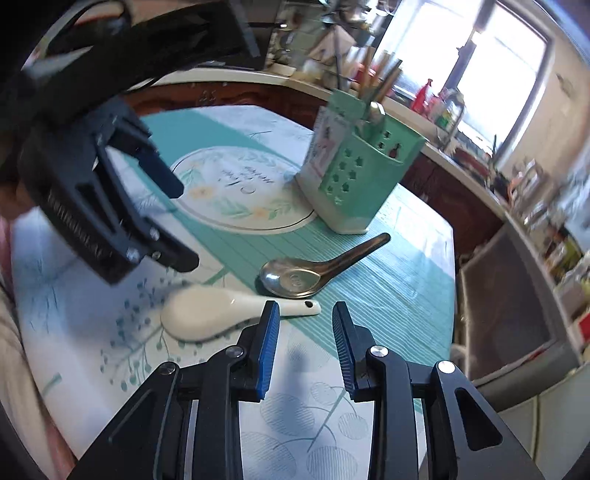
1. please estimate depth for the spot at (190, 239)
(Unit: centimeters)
About 18.8 centimeters.
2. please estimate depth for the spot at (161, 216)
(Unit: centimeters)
About 19.4 centimeters.
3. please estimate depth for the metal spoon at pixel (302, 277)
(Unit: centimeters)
About 18.9 centimeters.
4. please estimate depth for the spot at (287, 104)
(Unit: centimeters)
About 100.2 centimeters.
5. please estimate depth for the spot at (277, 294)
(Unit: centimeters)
About 17.4 centimeters.
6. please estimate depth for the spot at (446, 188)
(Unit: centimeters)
About 88.9 centimeters.
